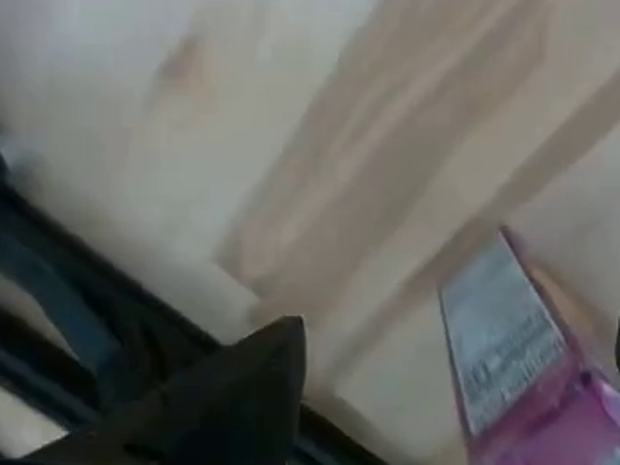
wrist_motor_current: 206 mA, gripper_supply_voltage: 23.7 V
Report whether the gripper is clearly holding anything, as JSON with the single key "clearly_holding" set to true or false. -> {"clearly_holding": false}
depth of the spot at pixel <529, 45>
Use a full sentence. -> Relative to the camera, the spot at pixel <529, 45> sits at a depth of 21.8 cm.
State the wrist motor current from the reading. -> 206 mA
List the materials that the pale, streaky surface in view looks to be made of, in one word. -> Wood
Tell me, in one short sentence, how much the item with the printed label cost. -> I can't tell its price from the photo.
